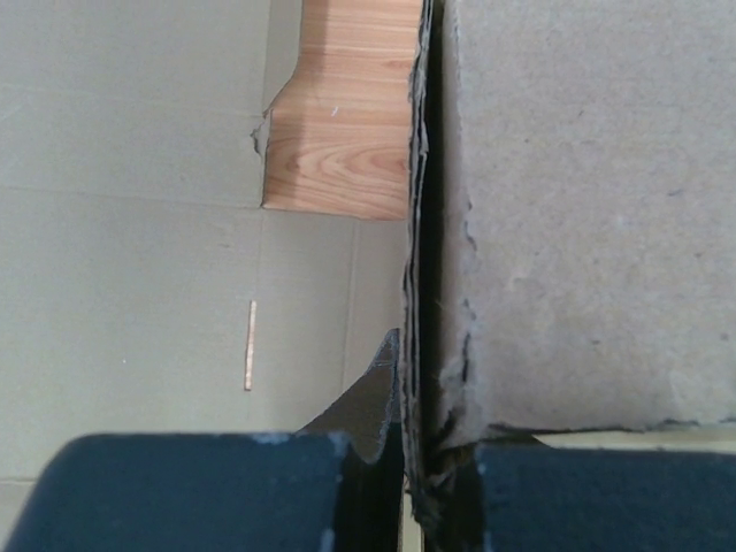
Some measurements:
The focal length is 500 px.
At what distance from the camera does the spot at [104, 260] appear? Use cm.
33.4 centimeters

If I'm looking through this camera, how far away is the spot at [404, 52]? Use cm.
34.1 centimeters

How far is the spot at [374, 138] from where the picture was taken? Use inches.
13.4 inches

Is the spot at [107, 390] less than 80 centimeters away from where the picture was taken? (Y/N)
Y

